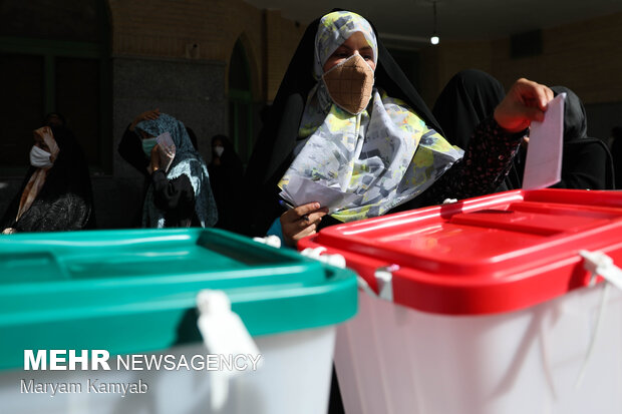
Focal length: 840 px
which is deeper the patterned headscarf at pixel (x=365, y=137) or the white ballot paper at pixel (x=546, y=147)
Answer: I think the patterned headscarf.
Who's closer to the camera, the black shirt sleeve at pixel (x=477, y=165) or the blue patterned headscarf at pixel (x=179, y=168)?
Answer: The black shirt sleeve sits closer.
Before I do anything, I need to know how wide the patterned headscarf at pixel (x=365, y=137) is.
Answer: Approximately 0.55 metres.
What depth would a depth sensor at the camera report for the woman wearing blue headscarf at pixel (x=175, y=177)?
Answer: It's 4.33 metres away.
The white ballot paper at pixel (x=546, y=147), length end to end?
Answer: 0.21 metres or so.
